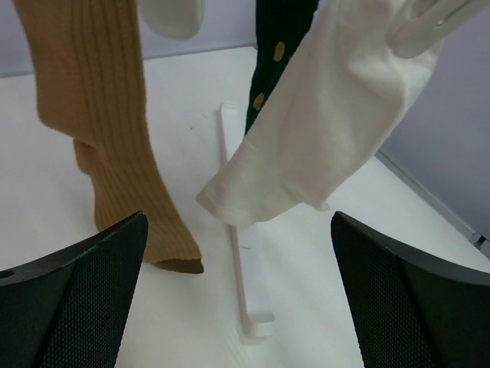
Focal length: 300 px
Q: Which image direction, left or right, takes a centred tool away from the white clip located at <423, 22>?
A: left
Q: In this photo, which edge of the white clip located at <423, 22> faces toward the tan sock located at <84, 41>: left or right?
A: left
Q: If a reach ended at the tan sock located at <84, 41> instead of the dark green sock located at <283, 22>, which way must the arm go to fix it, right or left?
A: right
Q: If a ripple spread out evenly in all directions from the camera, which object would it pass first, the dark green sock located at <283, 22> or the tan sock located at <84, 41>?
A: the tan sock
